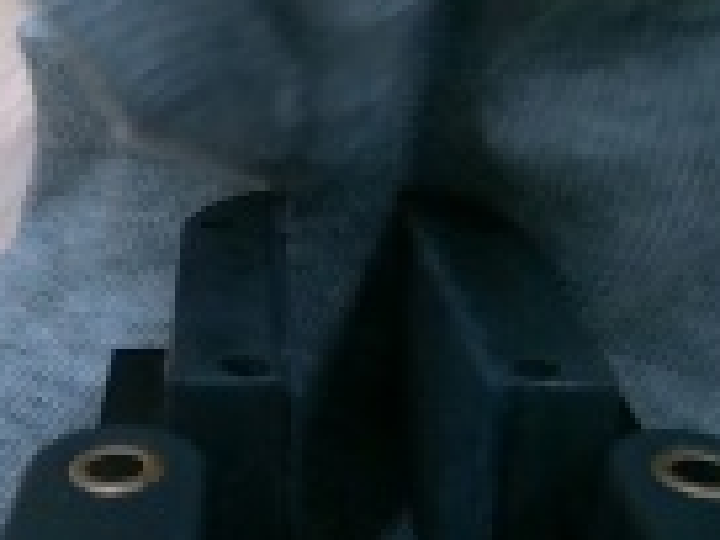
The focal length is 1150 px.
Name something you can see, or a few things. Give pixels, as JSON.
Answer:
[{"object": "grey sock", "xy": [590, 92]}]

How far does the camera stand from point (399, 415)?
9.9 centimetres

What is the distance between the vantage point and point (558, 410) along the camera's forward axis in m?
0.073

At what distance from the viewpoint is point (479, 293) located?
0.084m

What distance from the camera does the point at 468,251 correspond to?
3.55 inches

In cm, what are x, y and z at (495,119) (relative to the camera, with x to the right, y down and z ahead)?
(1.0, -1.2, 9.0)

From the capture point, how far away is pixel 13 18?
13.5 centimetres

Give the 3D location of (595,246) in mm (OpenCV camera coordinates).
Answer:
(18, -2, 93)

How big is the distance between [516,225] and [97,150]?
0.127 feet

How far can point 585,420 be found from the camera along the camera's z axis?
0.074m

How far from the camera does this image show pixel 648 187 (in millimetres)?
90

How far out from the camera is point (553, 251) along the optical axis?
94 mm
